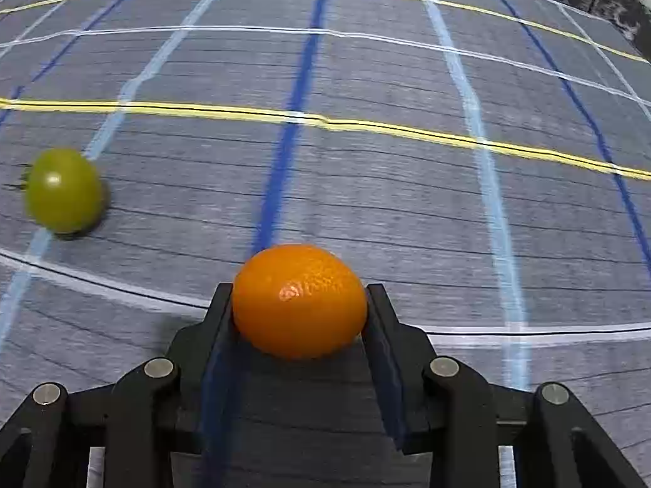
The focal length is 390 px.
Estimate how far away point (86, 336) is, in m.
0.123
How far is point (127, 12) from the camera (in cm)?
30.7
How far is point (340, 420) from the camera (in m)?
0.108
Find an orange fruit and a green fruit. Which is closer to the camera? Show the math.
Orange fruit: at (299, 303), depth ≈ 9.6 cm
Green fruit: at (63, 187), depth ≈ 13.4 cm
Comparison: 9.6 < 13.4
Closer to the camera: orange fruit
